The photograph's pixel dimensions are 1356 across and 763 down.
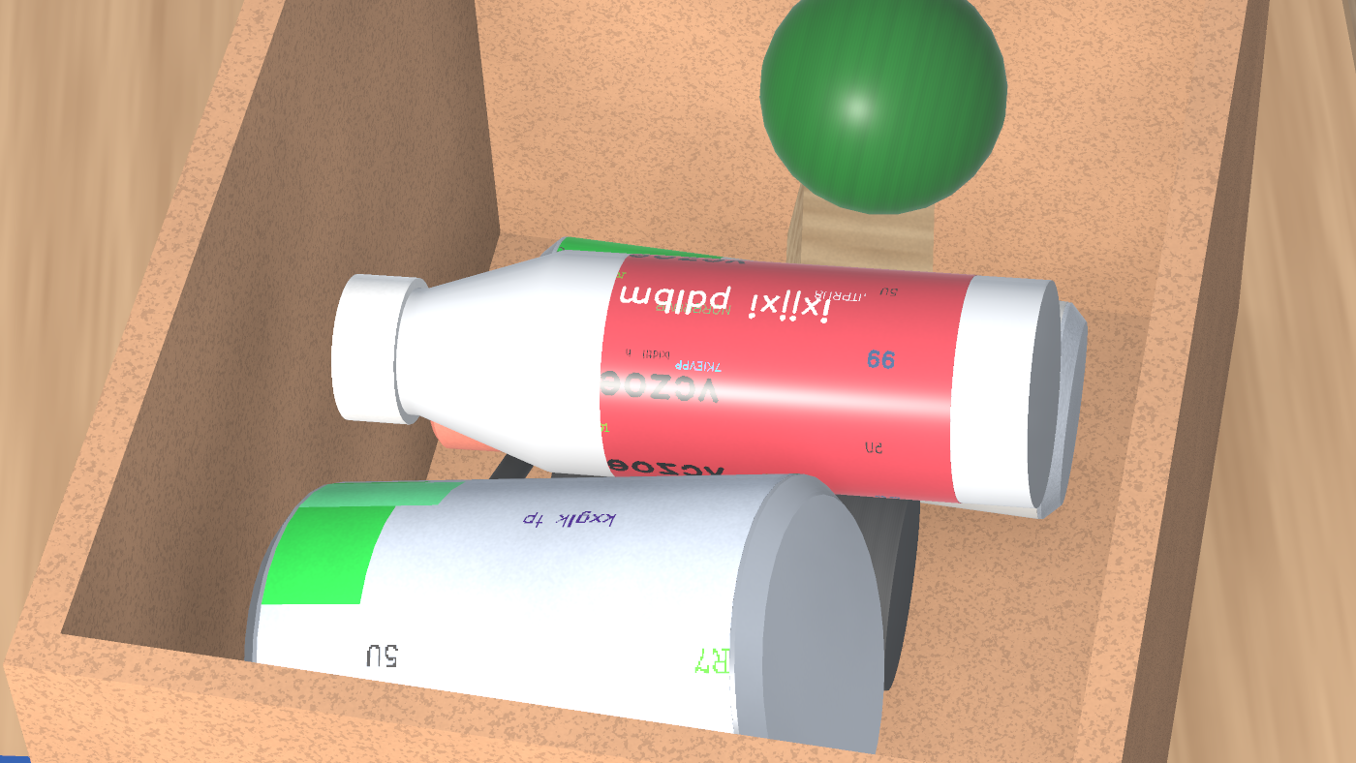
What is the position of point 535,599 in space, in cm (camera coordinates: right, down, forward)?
(-2.7, 4.2, 81.0)

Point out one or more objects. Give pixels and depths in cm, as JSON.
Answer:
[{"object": "bottle", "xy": [722, 370], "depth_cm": 82.9}]

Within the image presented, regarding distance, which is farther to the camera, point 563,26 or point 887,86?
point 563,26

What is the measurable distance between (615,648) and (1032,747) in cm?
22.5

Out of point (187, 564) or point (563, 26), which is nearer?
point (187, 564)

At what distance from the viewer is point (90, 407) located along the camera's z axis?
108.0 cm

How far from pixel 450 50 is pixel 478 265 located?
8.3 centimetres

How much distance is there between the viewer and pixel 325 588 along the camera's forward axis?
32.65 inches

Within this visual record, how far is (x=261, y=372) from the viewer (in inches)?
34.76

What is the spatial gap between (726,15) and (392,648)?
25.7cm

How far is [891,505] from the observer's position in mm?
973

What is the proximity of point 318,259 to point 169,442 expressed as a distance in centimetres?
10.7

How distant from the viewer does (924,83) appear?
94.8 centimetres

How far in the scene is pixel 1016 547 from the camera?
3.405 ft

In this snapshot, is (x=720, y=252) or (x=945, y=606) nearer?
(x=945, y=606)

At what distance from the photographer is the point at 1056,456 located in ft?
3.31

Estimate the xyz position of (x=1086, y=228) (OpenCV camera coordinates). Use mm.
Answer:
(102, -38, 1059)

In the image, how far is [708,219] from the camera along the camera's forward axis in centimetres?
108.6
